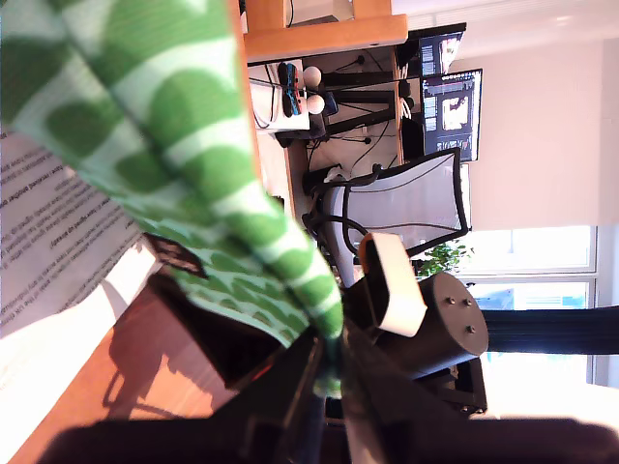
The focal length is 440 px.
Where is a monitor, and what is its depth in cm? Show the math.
Location: (451, 101)
Opposite edges: (424, 116), (479, 116)
Span in pixels = 479 − 424 = 55 px
True span ≈ 36.1 cm
Distance = focal length × true span ÷ span in pixels = 440 × 36.1 ÷ 55 = 288.8 cm
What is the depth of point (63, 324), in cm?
22.3
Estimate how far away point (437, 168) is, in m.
2.05
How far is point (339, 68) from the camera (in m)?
3.06
